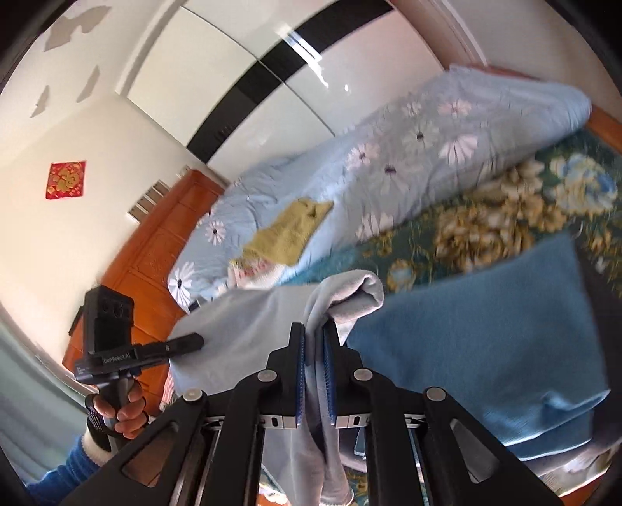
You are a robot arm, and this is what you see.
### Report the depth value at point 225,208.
Roughly 1.38 m

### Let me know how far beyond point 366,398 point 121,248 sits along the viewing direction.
Roughly 1.15 m

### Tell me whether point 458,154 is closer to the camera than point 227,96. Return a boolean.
True

